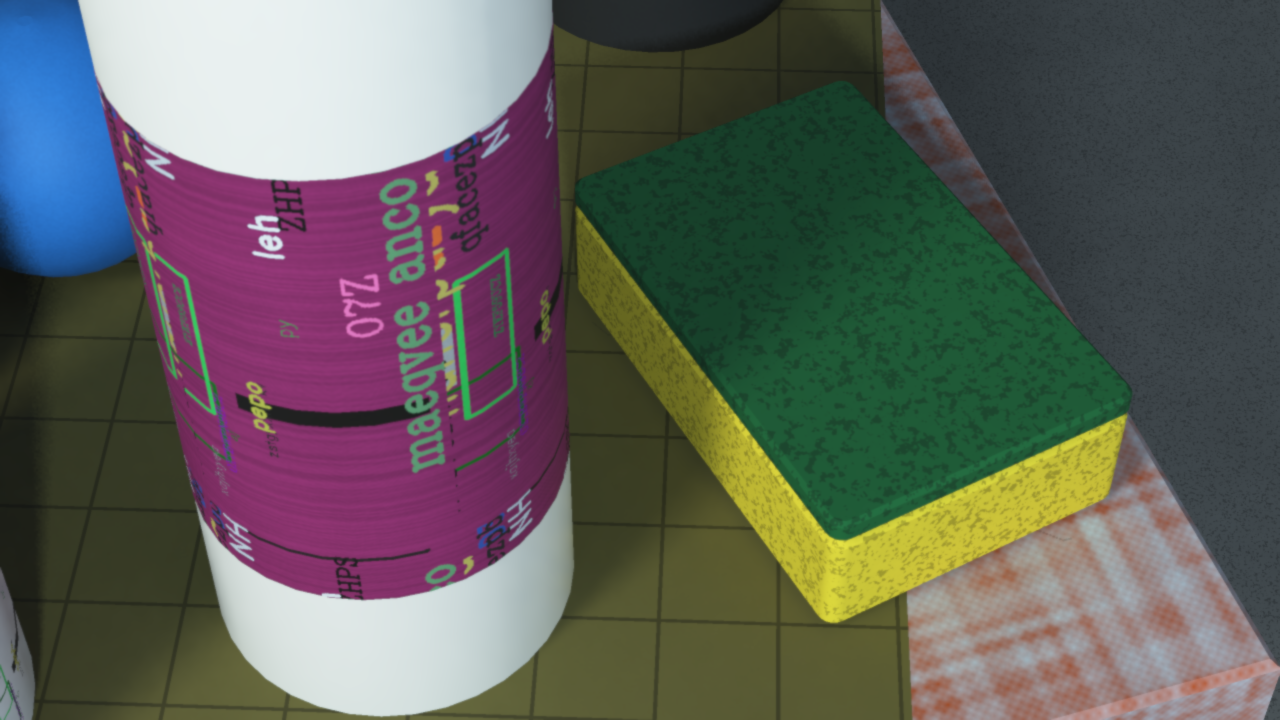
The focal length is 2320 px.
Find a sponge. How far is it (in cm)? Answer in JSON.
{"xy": [847, 347], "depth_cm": 49.1}
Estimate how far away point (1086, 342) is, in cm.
49.2
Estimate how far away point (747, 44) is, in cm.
61.0
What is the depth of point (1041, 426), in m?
0.477
